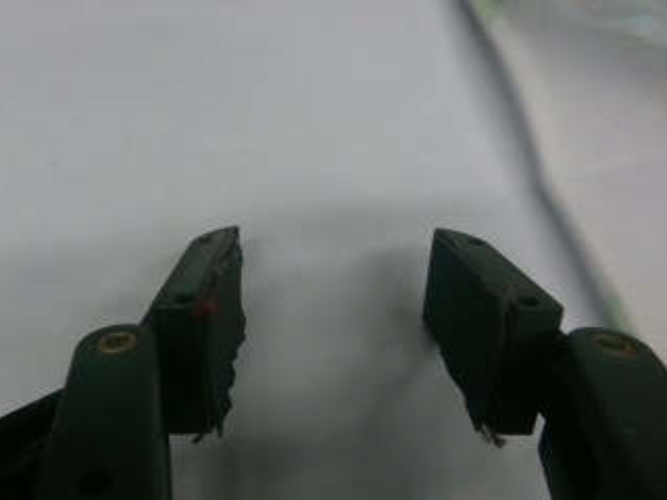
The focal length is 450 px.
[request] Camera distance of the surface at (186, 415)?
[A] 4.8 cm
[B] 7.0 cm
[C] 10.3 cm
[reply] [B]
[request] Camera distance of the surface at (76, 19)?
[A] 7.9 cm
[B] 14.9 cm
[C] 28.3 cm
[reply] [B]
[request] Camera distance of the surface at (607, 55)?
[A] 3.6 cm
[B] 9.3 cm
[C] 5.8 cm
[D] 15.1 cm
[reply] [D]
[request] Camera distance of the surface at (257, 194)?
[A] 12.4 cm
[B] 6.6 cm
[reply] [A]
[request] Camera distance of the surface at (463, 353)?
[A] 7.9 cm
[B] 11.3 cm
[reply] [A]
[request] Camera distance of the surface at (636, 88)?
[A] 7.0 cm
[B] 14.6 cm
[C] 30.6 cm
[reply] [B]
